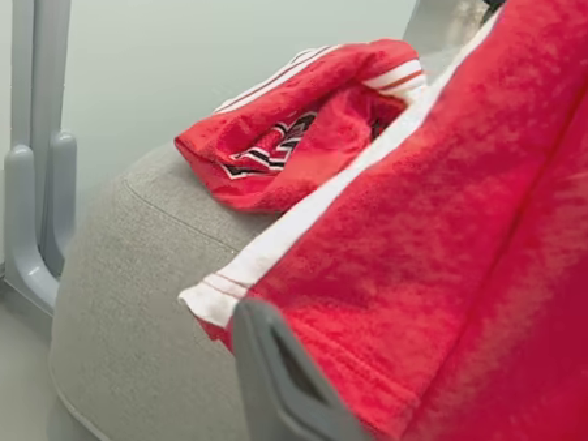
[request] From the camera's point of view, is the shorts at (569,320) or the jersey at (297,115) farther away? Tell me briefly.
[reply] That's the jersey.
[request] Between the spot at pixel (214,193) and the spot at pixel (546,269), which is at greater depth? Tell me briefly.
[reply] The spot at pixel (214,193), I'd say.
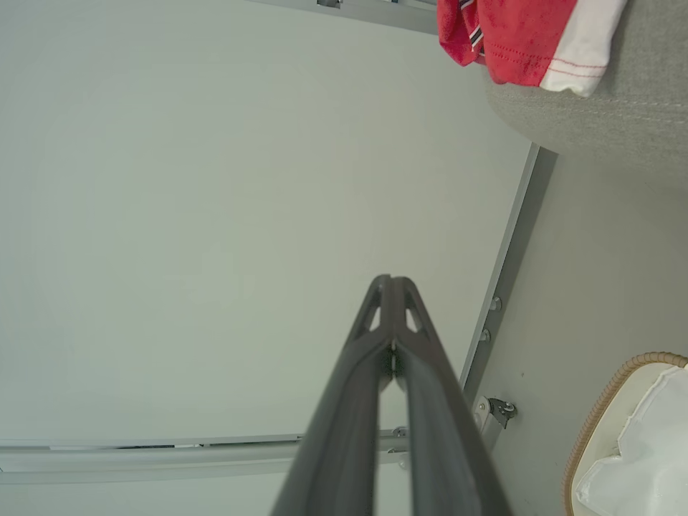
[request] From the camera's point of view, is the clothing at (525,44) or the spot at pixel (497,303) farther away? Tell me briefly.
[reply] That's the spot at pixel (497,303).
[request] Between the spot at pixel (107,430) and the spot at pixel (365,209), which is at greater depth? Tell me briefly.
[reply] The spot at pixel (107,430), I'd say.
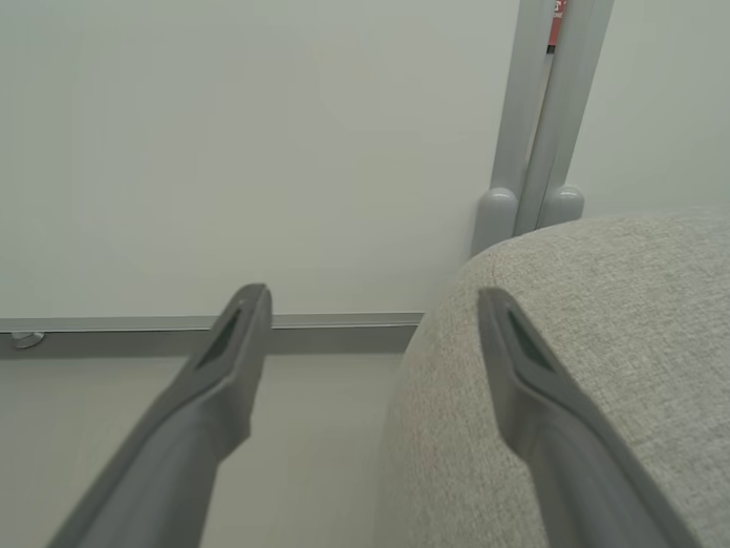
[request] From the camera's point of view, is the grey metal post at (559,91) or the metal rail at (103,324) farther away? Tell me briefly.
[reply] That's the metal rail.
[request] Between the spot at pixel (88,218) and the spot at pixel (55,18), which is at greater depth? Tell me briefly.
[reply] The spot at pixel (88,218), I'd say.
